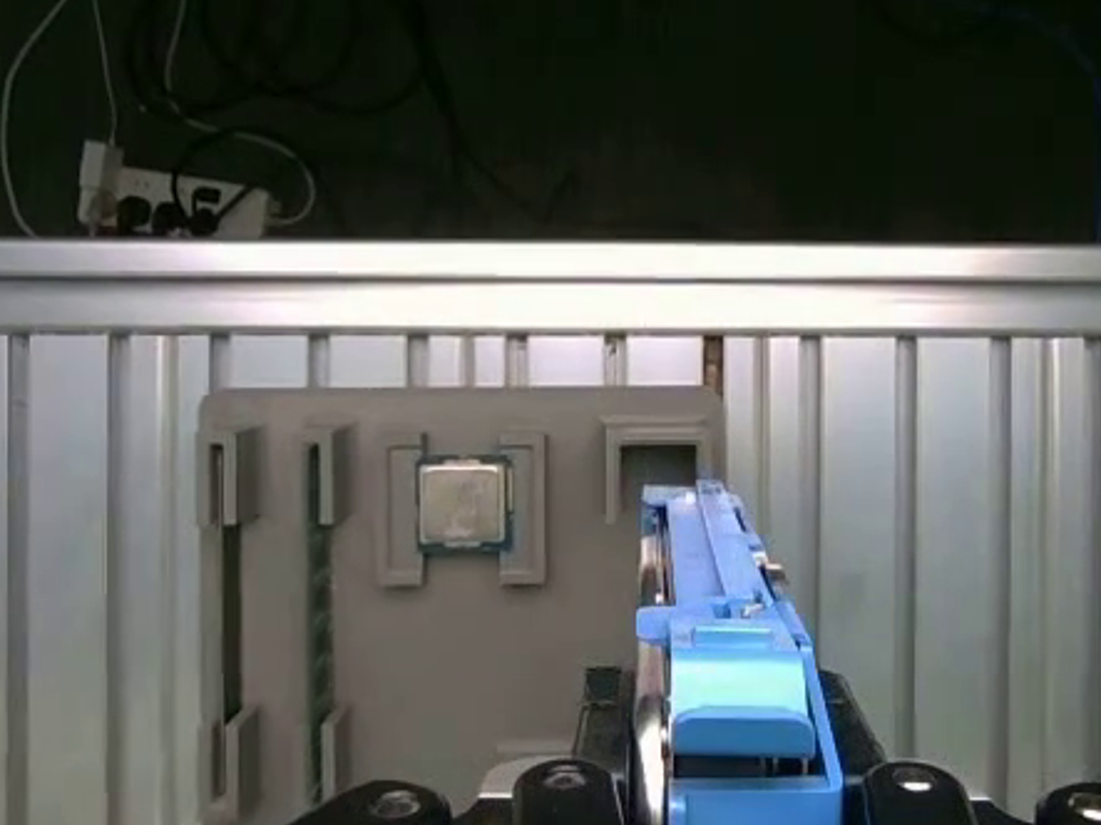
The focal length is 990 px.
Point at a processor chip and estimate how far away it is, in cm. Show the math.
Location: (465, 490)
Edge pixels: (463, 458), (463, 550)
Size in the image = 550 − 458 = 92 px
True size ≈ 3.5 cm
Depth = focal length × true size / size in the image = 990 × 3.5 / 92 = 37.7 cm
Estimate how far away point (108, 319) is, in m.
0.393
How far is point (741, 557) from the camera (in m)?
0.177
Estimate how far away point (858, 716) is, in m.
0.137
